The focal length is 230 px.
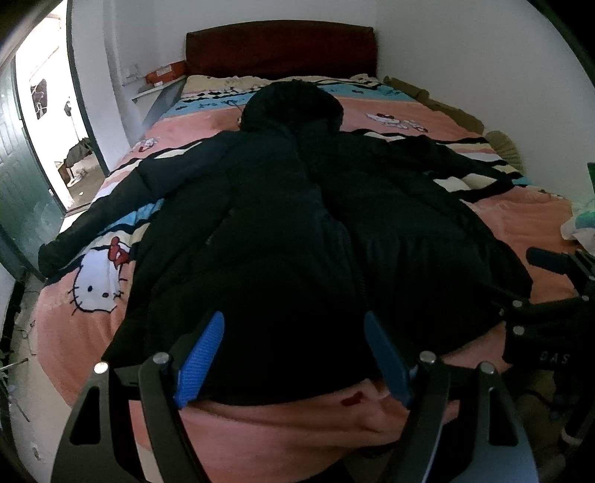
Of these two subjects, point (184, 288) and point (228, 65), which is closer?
point (184, 288)

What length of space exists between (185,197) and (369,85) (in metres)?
1.53

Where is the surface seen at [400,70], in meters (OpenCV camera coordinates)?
(0.762, -1.304, 1.133)

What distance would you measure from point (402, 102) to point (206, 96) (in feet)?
3.93

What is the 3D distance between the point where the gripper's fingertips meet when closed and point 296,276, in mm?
126

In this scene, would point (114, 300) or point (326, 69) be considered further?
point (326, 69)

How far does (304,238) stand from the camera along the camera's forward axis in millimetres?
298

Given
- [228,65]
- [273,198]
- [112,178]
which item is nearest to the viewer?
[273,198]

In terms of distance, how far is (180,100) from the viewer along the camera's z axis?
1.15 meters

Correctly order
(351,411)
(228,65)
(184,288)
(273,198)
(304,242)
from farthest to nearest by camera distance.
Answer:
1. (228,65)
2. (273,198)
3. (304,242)
4. (184,288)
5. (351,411)

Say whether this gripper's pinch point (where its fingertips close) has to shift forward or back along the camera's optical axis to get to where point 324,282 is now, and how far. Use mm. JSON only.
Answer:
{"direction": "forward", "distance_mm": 125}

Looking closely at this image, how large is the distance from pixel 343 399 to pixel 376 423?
0.153ft

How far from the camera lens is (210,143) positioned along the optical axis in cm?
52.2

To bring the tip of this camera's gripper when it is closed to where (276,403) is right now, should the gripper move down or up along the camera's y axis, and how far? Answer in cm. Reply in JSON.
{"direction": "down", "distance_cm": 12.4}

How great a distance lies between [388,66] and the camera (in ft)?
4.09

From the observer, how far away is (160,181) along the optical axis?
0.43m

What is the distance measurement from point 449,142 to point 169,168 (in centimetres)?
96.5

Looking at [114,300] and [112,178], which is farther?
[112,178]

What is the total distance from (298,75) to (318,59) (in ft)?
0.70

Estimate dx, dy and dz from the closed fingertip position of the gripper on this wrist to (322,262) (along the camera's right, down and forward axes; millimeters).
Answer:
(33, -20, 142)

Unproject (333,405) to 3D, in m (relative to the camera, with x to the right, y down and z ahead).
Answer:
(0.039, 0.158, 0.191)

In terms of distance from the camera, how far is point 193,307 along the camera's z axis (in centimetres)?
22.7

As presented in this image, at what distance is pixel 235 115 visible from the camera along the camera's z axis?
79.3 cm

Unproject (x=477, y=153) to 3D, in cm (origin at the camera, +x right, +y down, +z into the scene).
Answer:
(69.6, -37.0, 60.5)

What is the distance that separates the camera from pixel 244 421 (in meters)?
0.18

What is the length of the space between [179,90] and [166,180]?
1.37 meters

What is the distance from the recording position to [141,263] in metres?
0.29
